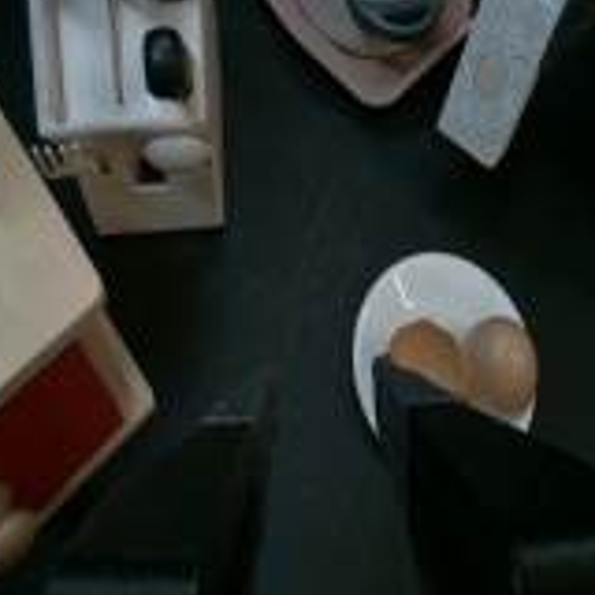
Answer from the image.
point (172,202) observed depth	31.6 centimetres
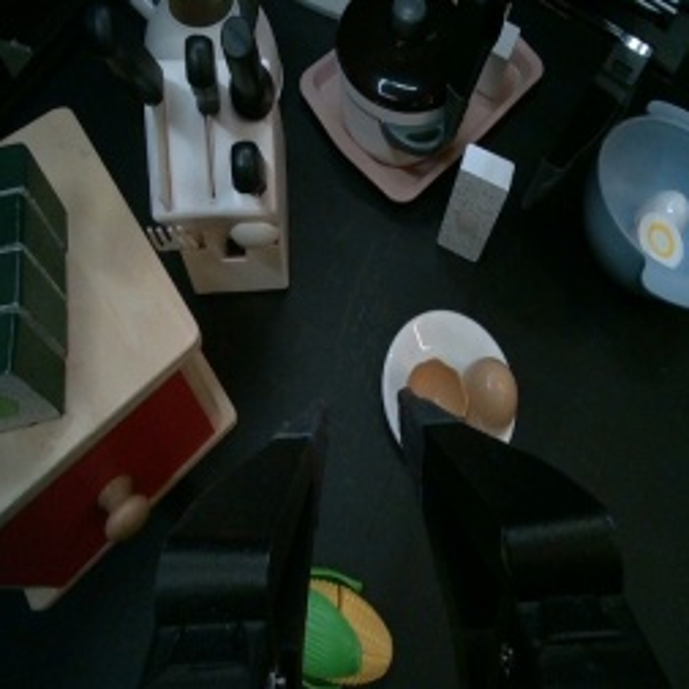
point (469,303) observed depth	34.8 centimetres
